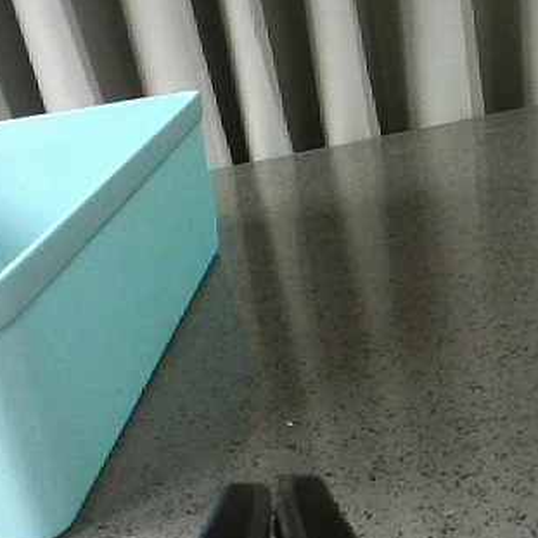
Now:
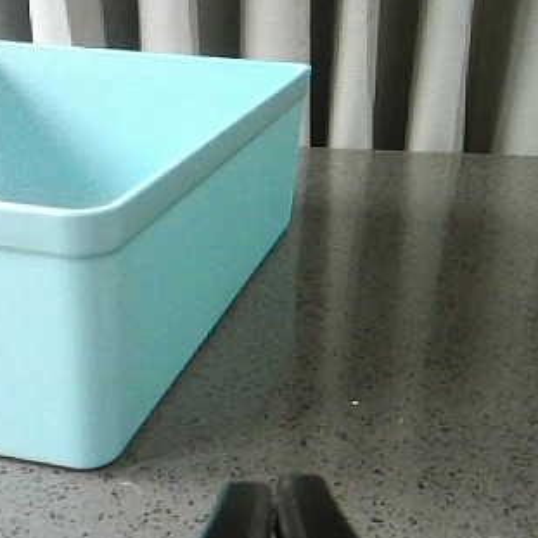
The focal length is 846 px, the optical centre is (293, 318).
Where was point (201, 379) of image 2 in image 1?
[148, 424]
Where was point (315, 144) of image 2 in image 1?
[237, 161]
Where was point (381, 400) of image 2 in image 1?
[326, 401]
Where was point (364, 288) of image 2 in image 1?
[298, 293]
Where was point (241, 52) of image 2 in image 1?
[142, 87]
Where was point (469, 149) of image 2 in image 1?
[387, 130]
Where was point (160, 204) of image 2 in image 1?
[51, 267]
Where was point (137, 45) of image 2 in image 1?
[41, 107]
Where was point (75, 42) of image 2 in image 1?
out of view
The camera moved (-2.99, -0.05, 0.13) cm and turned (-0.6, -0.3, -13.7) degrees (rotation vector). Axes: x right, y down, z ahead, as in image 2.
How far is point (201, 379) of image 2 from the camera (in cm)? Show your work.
Match in image 1: (148, 424)
Lens distortion: small
With the camera's turn undone = (148, 424) rotated by (0.6, 0.3, 13.7) degrees = (133, 378)
Parallax in x = 133 − 201 = -68 px
Pixels from centre = 133 − 293 = -160 px
Depth = (focal length × move right − pixels from centre × move ahead) ÷ parallax = (846 × (-2.99) − (-160) × 0.13) ÷ (-68) = (-2529.54 − (-20.8)) ÷ (-68) = -2508.74 ÷ (-68) = 36.9 cm
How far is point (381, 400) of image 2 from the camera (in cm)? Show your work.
Match in image 1: (326, 401)
Lens distortion: small
With the camera's turn undone = (326, 401) rotated by (0.6, 0.3, 13.7) degrees = (311, 398)
Parallax in x = 311 − 381 = -70 px
Pixels from centre = 311 − 293 = 18 px
Depth = (focal length × move right − pixels from centre × move ahead) ÷ parallax = (846 × (-2.99) − 18 × 0.13) ÷ (-70) = (-2529.54 − 2.34) ÷ (-70) = -2531.88 ÷ (-70) = 36.2 cm
